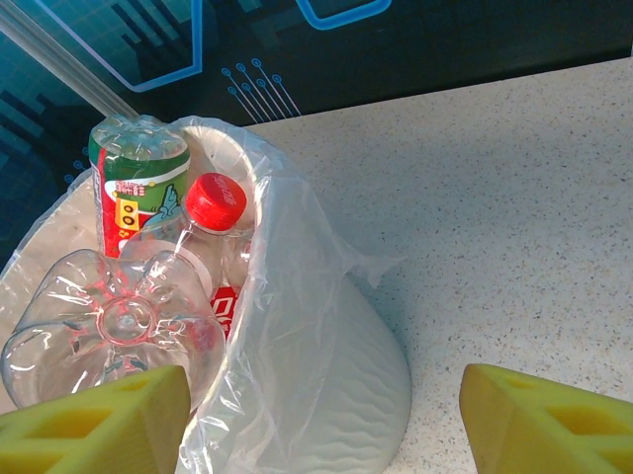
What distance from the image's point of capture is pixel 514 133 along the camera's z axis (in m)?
0.493

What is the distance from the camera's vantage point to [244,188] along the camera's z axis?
0.215 m

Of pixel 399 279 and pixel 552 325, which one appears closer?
pixel 552 325

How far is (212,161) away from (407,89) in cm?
45.9

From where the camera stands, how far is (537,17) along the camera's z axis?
18.35 inches

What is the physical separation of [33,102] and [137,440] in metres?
0.914

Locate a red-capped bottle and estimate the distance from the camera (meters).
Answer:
[219, 202], 0.202 meters

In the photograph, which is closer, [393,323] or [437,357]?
[437,357]

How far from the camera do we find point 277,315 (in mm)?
161

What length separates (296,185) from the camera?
198 millimetres

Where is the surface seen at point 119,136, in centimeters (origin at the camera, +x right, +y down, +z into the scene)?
(-12.6, -6.6, 24.4)

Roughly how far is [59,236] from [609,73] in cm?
62.4

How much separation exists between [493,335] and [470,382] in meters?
0.340

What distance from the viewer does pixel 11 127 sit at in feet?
2.372

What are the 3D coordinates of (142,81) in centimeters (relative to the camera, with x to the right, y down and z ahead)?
(-36.0, -32.9, 79.1)

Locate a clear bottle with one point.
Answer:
[110,316]

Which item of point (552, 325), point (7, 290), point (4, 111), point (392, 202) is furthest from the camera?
point (4, 111)

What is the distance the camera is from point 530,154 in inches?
18.43

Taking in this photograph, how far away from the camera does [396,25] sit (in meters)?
0.527

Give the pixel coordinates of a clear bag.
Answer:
(316, 257)
